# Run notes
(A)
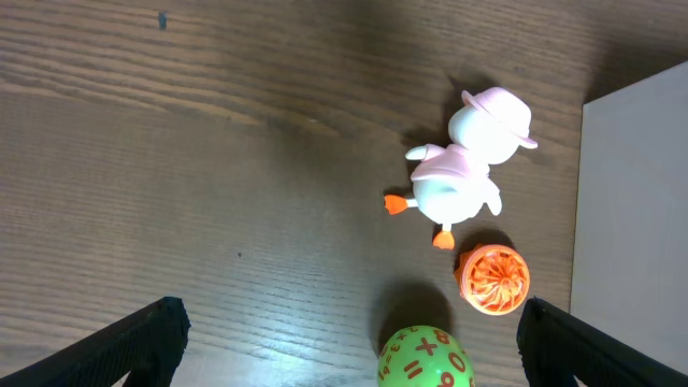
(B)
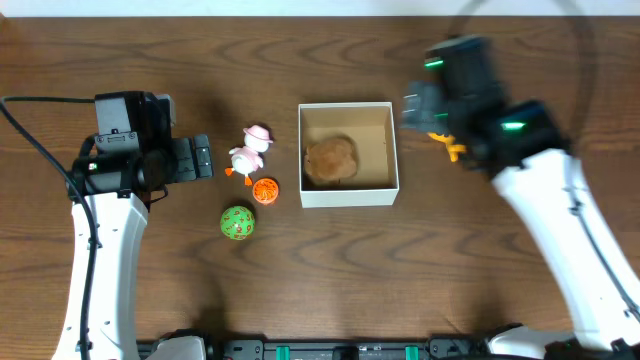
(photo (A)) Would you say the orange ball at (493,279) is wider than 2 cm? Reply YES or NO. YES
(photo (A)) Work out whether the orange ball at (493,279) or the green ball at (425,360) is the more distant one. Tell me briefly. That's the orange ball.
